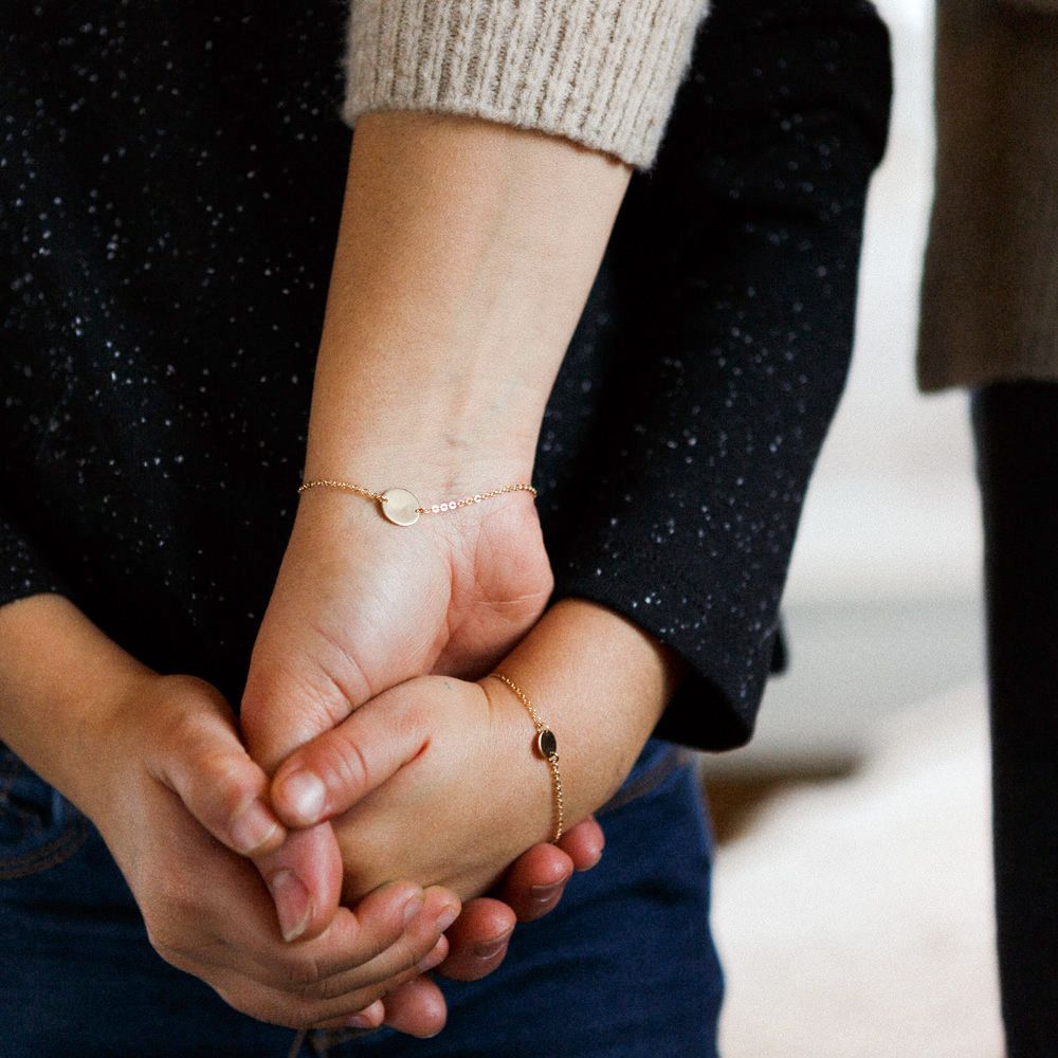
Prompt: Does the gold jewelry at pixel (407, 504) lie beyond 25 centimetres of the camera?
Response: yes

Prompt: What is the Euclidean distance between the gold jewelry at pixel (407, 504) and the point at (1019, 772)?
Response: around 20.0 centimetres

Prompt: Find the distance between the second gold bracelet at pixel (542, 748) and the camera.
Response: around 42.0 centimetres

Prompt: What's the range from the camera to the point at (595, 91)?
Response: around 41.6 centimetres

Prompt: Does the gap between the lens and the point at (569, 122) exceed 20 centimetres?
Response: yes

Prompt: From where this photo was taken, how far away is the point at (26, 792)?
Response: around 49.3 centimetres

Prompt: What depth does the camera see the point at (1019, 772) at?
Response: around 50.5 centimetres

